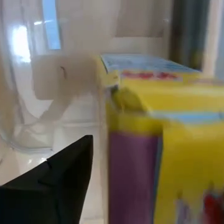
I'd like the distance from the camera to the yellow cereal box near (185, 143). (Unit: centimetres) Leave out the unit. 4.7
farther from camera: the spot at (75, 103) than the spot at (26, 13)? Yes or no? yes
The spot at (3, 146): how much farther than the spot at (80, 205) in centimetres? Leave out the unit. 9.5
What distance separates the spot at (26, 13) from the yellow cereal box near (185, 143) in centimetres? Leave out the unit. 15.2
What's the camera depth reading for the spot at (72, 92) in centimetres? Leave out the unit. 17.1
Give the 3D distance separating the spot at (75, 103) and the spot at (76, 193). (Unit: centimetres) Leave out the unit. 10.5
